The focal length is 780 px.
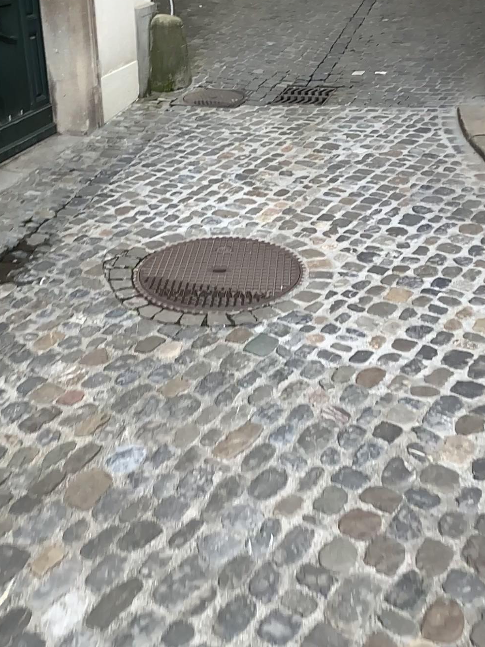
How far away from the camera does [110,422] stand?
94.5 inches

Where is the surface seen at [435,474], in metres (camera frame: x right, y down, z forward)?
(0.52, 0.40, 2.17)

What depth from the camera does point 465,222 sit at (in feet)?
12.1

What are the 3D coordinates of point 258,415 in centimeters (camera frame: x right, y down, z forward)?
(5, 28, 242)

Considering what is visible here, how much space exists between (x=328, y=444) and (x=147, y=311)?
1036mm

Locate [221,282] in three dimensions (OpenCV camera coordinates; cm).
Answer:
(-9, -17, 320)

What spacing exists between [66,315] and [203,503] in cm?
120

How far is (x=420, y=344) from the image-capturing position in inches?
109

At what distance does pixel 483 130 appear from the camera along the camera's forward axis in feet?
15.8

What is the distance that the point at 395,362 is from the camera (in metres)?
2.66

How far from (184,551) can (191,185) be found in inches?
104

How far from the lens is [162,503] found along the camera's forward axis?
6.82ft

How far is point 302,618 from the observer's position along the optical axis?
1.76 m

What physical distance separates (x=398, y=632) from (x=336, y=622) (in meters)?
0.13

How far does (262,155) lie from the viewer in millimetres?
4637

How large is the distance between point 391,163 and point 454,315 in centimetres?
173

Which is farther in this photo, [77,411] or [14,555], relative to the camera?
[77,411]

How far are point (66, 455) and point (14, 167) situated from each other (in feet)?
9.01

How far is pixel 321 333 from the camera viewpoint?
9.32 feet
